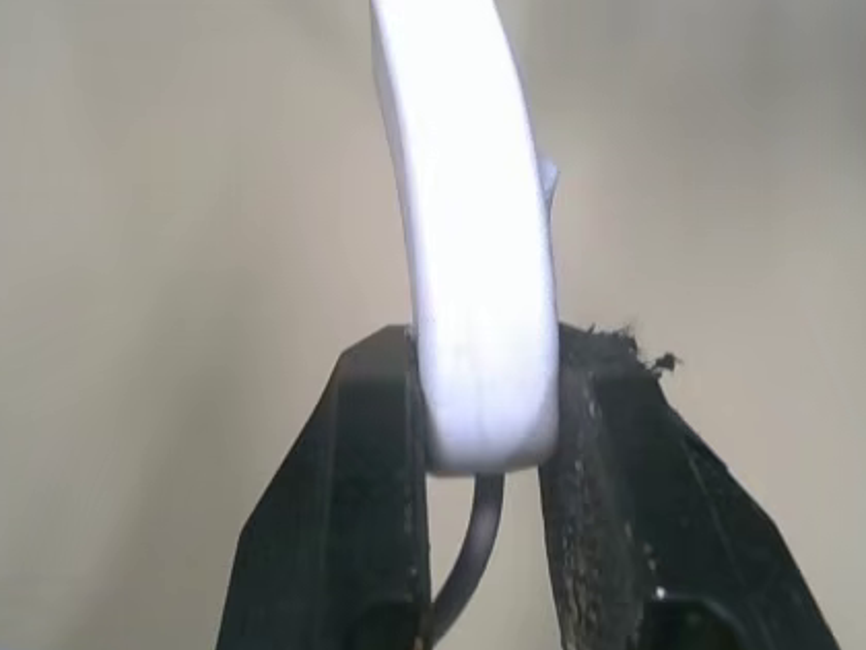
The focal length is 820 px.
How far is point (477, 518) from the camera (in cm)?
8.8
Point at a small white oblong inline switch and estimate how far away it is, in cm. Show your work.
Position in the image: (448, 77)
Edge pixels: (404, 225), (545, 206)
Size in pixels = √((545 - 404)² + (225 - 206)²) = 142 px
True size ≈ 1.5 cm
Distance = focal length × true size / size in pixels = 820 × 1.5 / 142 = 8.7 cm
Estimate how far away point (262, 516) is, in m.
0.07
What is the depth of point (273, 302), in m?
0.19
